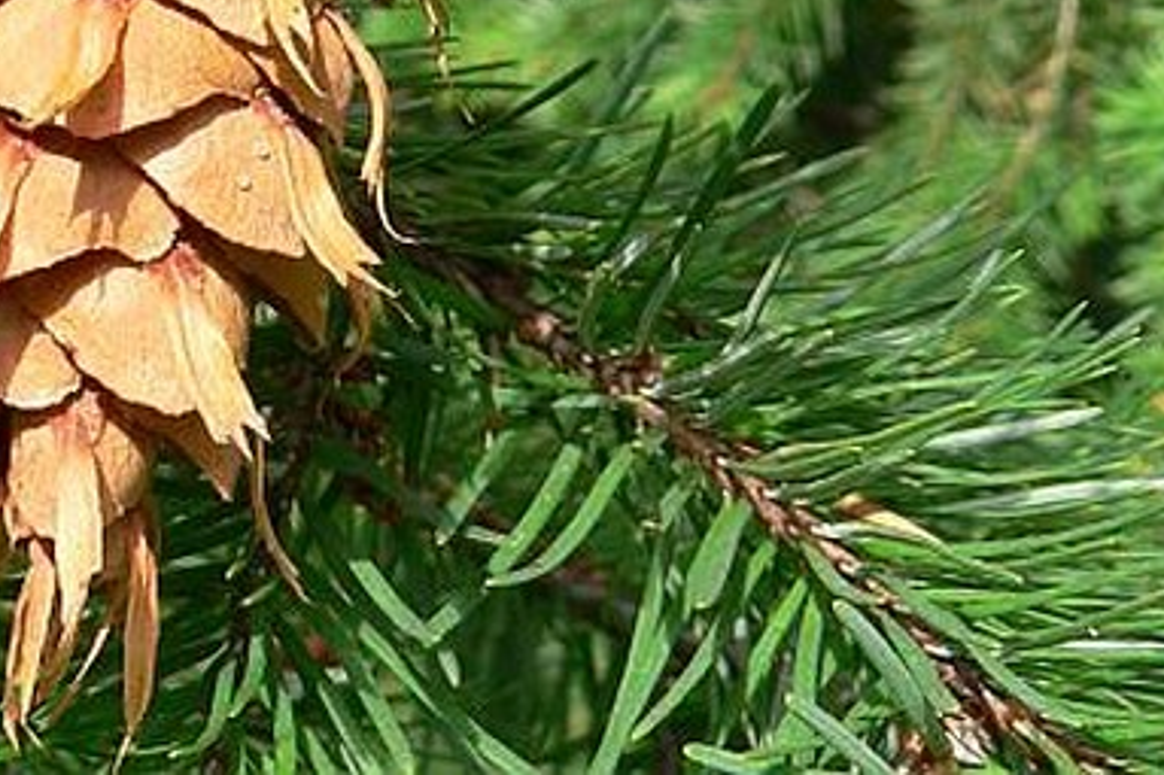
1. Can you estimate how far the pine cone @ [132, 34] is from the conifer branch @ [776, 521]? (Unit: m)
0.054
2. Tell me the distance from the viewpoint to the conifer branch @ [776, 521]. (Unit: m)
0.234
